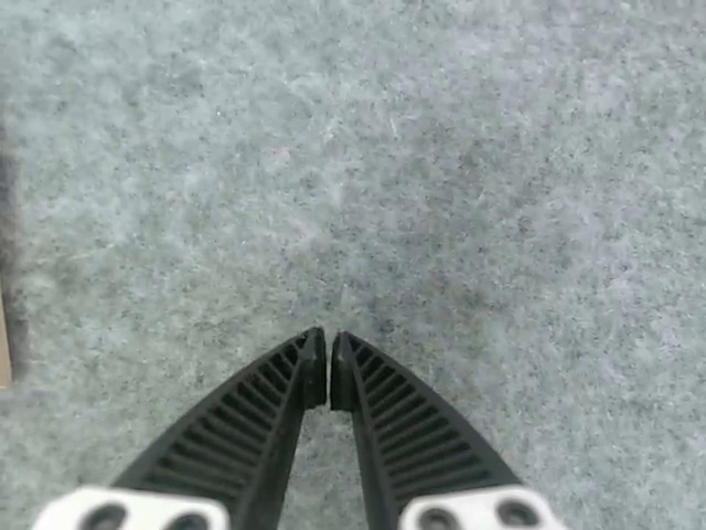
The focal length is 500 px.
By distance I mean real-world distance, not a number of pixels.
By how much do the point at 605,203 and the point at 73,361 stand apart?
19.2 centimetres

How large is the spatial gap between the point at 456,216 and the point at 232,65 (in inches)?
3.84

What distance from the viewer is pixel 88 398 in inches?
5.82

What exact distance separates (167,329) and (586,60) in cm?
19.2

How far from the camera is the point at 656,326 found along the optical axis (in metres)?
0.182

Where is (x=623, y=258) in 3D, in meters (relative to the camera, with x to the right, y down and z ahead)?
(0.103, 0.000, 0.187)

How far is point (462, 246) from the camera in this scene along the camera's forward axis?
179 mm

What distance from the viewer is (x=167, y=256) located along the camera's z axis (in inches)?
6.34

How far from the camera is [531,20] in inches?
8.18

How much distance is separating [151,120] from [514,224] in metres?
0.133

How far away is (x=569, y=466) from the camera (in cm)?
16.4

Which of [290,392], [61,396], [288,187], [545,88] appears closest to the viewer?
[290,392]

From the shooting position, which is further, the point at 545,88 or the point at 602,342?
the point at 545,88

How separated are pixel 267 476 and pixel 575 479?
4.76 inches

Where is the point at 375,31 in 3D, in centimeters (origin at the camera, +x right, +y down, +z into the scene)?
(1.1, -8.8, 19.4)

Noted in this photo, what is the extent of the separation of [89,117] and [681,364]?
0.730 ft

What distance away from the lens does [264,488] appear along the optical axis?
3.36 inches

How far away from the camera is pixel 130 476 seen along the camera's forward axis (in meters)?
0.081

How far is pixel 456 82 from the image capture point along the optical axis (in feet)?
0.638

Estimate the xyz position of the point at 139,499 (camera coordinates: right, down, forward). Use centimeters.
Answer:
(-3.0, 3.5, 7.3)

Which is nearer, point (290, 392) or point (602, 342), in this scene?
point (290, 392)

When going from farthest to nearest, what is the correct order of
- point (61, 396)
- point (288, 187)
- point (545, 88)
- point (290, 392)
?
1. point (545, 88)
2. point (288, 187)
3. point (61, 396)
4. point (290, 392)

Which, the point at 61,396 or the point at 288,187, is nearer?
the point at 61,396
